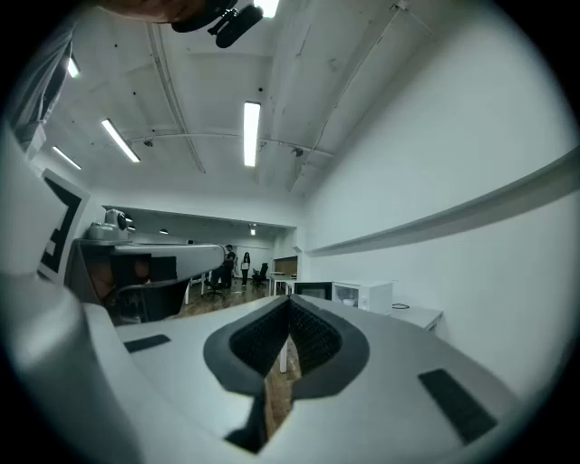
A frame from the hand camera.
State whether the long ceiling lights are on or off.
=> Switched on.
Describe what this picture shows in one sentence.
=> A fisheye view over a gripper with dark textured inner pads shows a white-walled room with bright ceiling lights, tables, chairs and a couple of people standing in the background.
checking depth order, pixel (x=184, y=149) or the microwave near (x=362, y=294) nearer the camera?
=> microwave near (x=362, y=294)
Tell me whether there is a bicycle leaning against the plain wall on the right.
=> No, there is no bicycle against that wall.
